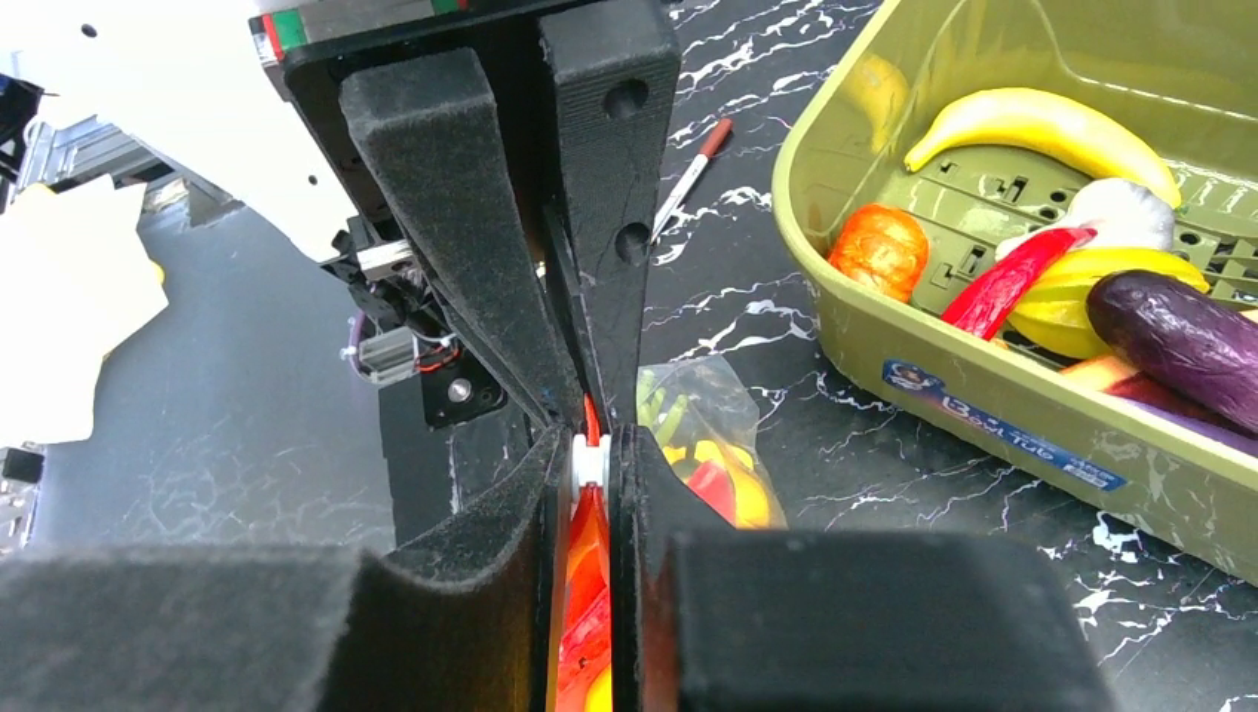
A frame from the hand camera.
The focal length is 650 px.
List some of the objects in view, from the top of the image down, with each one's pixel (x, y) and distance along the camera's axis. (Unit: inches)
green plastic basket: [1171, 73]; 15.1 in
yellow banana: [1077, 135]; 16.1 in
orange pumpkin: [884, 249]; 14.3 in
red chili pepper: [982, 309]; 14.1 in
purple eggplant: [1171, 331]; 11.8 in

